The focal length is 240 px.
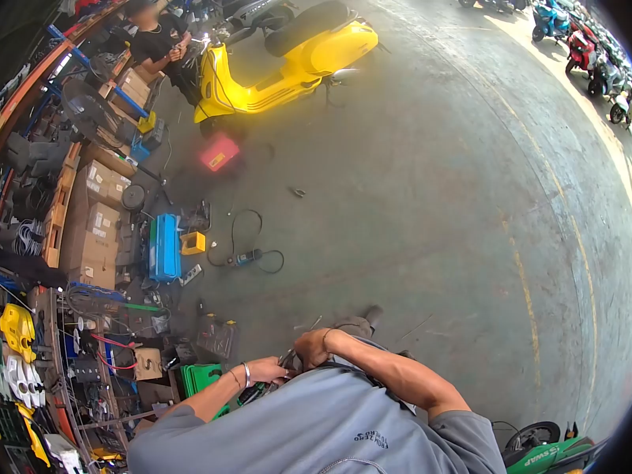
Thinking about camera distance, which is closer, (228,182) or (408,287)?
(408,287)

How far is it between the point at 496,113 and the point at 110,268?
13.638ft

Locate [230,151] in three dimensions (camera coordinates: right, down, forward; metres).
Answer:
(-0.706, -0.721, 1.868)

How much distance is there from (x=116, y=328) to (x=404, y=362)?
7.340 feet

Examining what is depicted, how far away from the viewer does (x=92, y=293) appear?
1012 millimetres

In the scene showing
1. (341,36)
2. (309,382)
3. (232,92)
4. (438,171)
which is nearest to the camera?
(309,382)

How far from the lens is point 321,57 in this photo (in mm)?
1352

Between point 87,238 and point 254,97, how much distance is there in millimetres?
2051

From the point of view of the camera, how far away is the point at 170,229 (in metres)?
1.869

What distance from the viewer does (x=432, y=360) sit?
4.166 feet

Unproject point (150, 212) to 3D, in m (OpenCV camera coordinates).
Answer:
(-1.690, -0.256, 2.074)

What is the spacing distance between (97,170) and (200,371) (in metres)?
2.316

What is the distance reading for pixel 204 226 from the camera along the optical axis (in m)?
1.818

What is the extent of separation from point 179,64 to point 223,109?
488mm

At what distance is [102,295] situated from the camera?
1.073 meters

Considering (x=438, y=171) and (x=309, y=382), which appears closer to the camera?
(x=309, y=382)

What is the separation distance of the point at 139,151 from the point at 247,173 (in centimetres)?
180.3

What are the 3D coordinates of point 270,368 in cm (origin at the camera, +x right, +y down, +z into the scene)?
(-9.1, 27.4, 44.8)

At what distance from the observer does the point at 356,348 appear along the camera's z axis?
395mm

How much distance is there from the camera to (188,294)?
69.51 inches

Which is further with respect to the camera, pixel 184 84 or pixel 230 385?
pixel 184 84

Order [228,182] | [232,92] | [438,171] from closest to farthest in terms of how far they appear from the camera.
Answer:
[232,92]
[438,171]
[228,182]

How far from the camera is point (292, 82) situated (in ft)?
5.126
